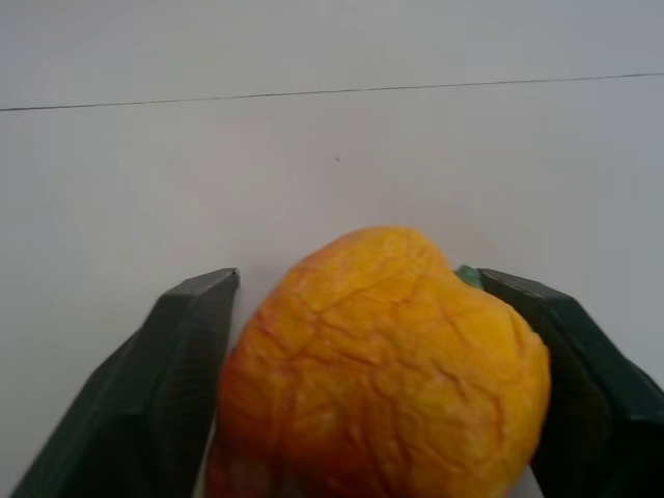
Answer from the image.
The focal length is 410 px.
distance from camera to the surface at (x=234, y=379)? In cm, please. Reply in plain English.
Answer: 6.4 cm from the camera.
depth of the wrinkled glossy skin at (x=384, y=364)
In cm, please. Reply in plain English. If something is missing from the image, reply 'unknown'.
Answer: 5.9 cm.
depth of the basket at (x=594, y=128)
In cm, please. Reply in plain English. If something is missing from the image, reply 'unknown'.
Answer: unknown
